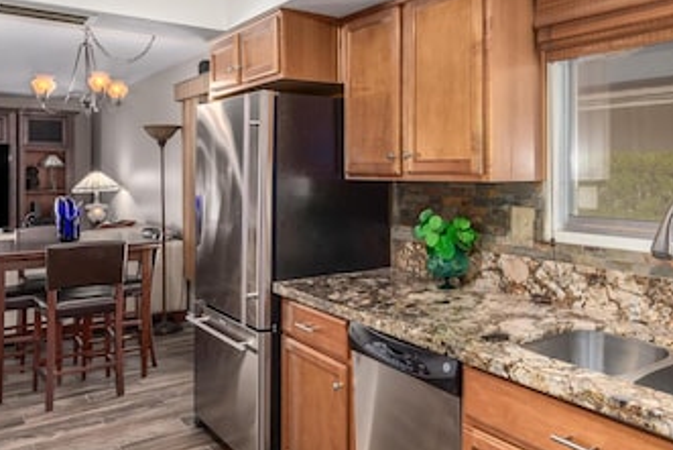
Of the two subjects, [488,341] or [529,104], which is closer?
[488,341]

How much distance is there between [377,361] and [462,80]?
3.45 ft

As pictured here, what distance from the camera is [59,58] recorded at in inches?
255

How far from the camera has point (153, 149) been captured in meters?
7.35

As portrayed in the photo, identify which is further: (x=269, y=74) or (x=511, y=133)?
(x=269, y=74)

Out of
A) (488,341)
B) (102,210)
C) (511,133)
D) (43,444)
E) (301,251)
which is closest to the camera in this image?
(488,341)

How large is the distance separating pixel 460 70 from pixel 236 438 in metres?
2.02

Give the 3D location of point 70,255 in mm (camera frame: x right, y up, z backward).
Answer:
(-1525, -160, -4074)

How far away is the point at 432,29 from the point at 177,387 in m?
3.02

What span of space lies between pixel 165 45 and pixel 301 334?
3.69 meters

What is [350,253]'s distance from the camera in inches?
119

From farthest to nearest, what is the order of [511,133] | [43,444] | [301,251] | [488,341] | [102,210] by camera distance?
1. [102,210]
2. [43,444]
3. [301,251]
4. [511,133]
5. [488,341]

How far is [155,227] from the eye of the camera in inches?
268

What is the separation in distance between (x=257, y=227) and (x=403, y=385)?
107 centimetres

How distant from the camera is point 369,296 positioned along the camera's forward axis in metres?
2.52

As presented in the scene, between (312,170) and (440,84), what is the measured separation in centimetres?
80

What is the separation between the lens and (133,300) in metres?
5.68

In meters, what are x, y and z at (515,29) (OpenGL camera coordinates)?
(0.66, 0.73, -2.16)

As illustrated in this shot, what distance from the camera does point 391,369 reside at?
2.11 metres

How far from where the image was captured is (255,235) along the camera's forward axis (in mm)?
2827

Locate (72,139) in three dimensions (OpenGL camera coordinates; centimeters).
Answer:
(-371, 129, -981)

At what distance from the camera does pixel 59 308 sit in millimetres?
4241

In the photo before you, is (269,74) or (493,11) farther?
(269,74)
